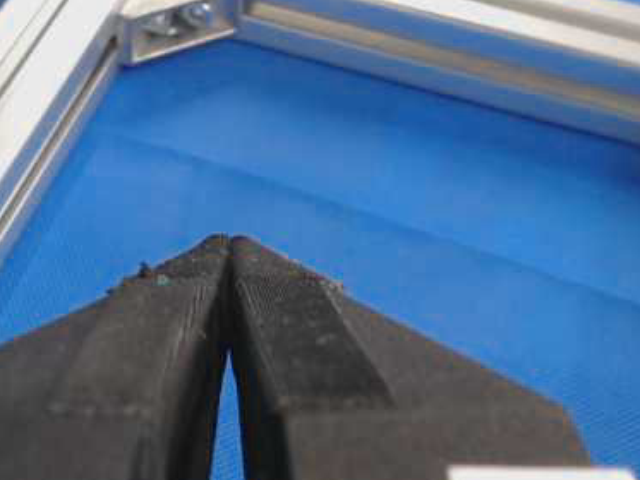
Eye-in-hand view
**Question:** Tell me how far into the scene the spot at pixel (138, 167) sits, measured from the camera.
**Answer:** About 30.5 cm.

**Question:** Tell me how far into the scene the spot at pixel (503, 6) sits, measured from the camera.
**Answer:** About 33.4 cm.

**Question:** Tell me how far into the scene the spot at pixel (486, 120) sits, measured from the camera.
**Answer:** About 33.8 cm.

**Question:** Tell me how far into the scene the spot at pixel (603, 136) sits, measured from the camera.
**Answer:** About 34.0 cm.

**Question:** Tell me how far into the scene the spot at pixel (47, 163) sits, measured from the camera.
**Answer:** About 29.1 cm.

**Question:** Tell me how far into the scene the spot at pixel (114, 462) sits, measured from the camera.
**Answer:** About 7.0 cm.

